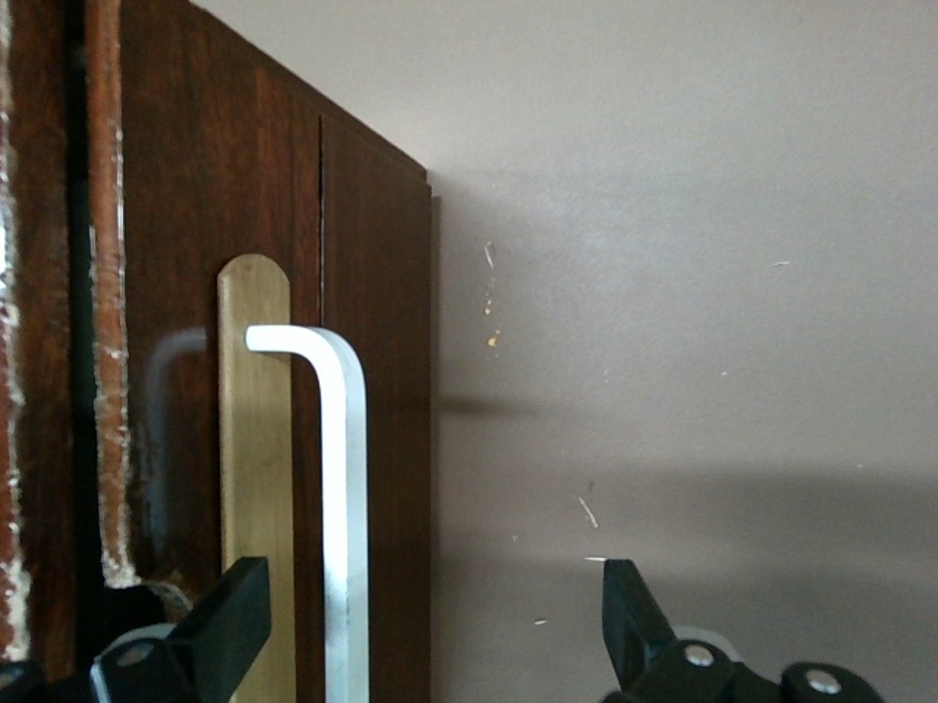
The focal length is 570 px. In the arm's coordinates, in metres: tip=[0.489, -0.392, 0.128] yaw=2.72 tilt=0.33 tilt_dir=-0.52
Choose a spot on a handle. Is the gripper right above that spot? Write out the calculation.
Handle: pixel (345, 514)
Spot straight below the gripper: (540, 462)
Gap right in the picture ≈ -0.020 m
Gap up in the picture ≈ 0.021 m, ignoring height (the point only appears below the landing spot because of the viewpoint)
Picture right, in the arm's axes = (cos(yaw), sin(yaw)) = (cos(2.72), sin(2.72)) = (-0.912, 0.409)
Picture up, in the arm's axes = (-sin(yaw), cos(yaw)) = (-0.409, -0.912)
Move = gap right × picture right + gap up × picture up = -0.020 × (-0.912, 0.409) + 0.021 × (-0.409, -0.912) = (0.010, -0.027) m
New position = tip + move = (0.489, -0.392) + (0.010, -0.027) = (0.499, -0.419) m
Distance to move = √(0.010² + (-0.027)²) = 0.029 m
Lined up (within 0.02 m)? 0.029 ≥ 0.02, so no
